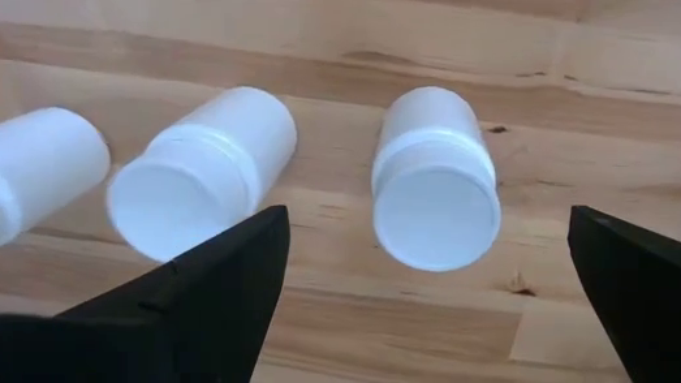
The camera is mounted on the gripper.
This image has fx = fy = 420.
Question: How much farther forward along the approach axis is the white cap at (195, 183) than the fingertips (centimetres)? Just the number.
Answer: 0.9

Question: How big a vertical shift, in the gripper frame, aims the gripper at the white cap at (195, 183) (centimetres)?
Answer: up 0.6

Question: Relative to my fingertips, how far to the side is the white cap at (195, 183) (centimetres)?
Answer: left 6.5

